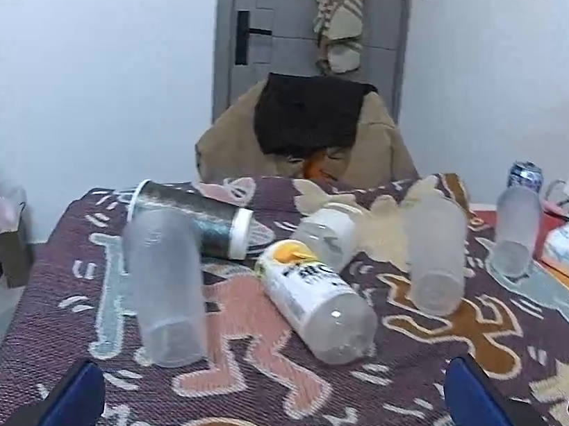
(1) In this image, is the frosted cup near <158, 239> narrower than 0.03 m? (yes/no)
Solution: No
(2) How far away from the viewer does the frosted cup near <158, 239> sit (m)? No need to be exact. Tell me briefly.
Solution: I'd estimate 0.39 m.
